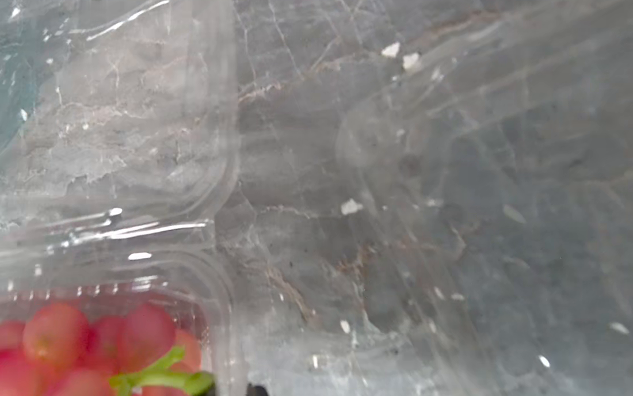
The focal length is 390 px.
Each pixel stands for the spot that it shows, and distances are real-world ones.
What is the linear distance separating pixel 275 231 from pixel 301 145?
0.102 feet

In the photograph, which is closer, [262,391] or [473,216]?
[262,391]

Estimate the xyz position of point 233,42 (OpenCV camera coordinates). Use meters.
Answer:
(-0.034, -0.058, 0.149)

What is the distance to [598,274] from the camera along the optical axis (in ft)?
0.448

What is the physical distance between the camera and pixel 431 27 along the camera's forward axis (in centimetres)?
14.3

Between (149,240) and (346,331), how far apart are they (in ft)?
0.267

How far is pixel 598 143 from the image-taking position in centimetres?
13.8

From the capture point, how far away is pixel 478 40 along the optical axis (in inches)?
5.59

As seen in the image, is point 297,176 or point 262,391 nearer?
point 262,391

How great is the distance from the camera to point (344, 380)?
14.0 cm

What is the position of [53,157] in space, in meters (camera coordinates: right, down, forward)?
(-0.118, -0.016, 0.153)

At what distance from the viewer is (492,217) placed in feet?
0.457

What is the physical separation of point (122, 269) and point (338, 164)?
95 millimetres

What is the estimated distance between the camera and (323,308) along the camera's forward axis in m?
0.142

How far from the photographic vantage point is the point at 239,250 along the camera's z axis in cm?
14.5

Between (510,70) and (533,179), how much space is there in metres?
0.034

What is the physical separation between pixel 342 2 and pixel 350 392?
129 mm

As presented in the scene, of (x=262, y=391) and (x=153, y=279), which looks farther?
(x=153, y=279)

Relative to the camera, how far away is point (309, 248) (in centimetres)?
14.3

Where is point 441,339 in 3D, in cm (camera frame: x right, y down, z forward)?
(3.8, 4.2, 13.9)

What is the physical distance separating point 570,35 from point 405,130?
0.055m
